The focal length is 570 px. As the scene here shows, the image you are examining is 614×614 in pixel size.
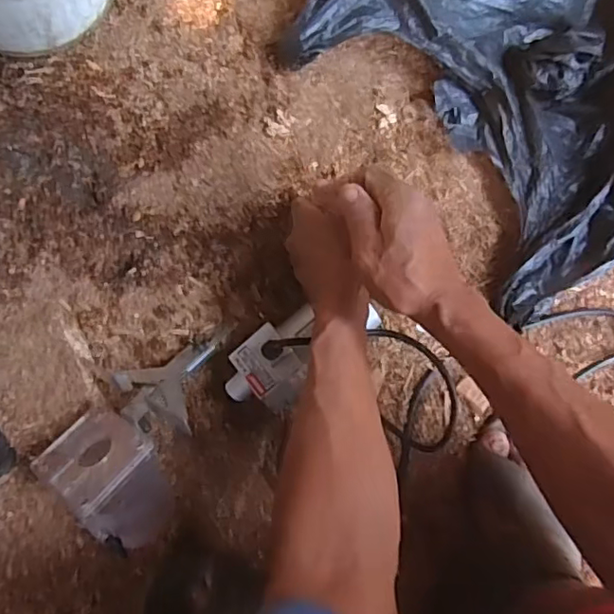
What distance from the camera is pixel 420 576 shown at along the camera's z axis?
0.599 m

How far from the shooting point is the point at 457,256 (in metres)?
0.615

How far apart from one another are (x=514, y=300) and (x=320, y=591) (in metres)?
0.350

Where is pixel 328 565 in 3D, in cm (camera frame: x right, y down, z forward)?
(1.1, 15.7, 37.2)

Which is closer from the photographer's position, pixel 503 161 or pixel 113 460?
pixel 113 460

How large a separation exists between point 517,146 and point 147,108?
38.2 cm

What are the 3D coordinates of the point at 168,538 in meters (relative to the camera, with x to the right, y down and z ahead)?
(-0.143, 0.230, 0.593)

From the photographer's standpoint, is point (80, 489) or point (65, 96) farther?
point (65, 96)

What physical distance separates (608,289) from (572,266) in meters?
0.070

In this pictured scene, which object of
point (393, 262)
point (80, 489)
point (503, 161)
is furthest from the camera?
point (503, 161)

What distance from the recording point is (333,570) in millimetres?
371

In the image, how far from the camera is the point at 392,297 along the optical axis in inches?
16.29

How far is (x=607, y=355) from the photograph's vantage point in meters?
0.632

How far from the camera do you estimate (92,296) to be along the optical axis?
1.825 feet

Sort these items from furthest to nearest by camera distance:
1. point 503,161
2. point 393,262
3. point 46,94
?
point 503,161 → point 46,94 → point 393,262

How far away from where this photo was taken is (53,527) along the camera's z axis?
22.51 inches

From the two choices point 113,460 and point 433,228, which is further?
point 113,460

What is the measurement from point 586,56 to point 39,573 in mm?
744

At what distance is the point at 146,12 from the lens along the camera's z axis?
0.539 m

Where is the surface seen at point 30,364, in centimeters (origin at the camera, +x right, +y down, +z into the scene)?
(-27.3, 5.4, 55.1)

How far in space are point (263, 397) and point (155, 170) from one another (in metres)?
0.250

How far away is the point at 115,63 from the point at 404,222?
0.345 meters

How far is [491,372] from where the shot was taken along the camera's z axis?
0.392 metres
